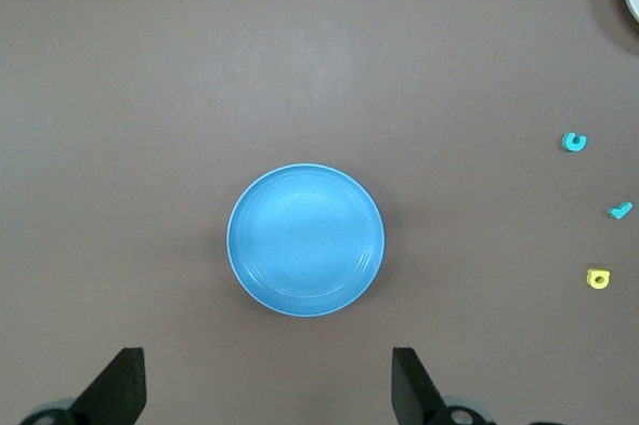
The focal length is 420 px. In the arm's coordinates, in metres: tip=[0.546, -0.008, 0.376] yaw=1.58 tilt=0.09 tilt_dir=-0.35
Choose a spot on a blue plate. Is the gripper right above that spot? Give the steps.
Blue plate: at (305, 228)
Where the gripper would land: (297, 195)
Error right in the image ≈ 0.011 m
Error up in the image ≈ -0.044 m
Image right, in the arm's axes = (cos(yaw), sin(yaw)) = (cos(1.58), sin(1.58)) = (-0.009, 1.000)
Image up, in the arm's axes = (-sin(yaw), cos(yaw)) = (-1.000, -0.009)
Move = error right × image right + error up × image up = 0.011 × (-0.009, 1.000) + (-0.044) × (-1.000, -0.009) = (0.044, 0.011) m
Goal = tip + move = (0.546, -0.008) + (0.044, 0.011) = (0.590, 0.003) m
Distance to move = √(0.044² + 0.011²) = 0.045 m
Lined up (within 0.02 m)? 0.045 ≥ 0.02, so no
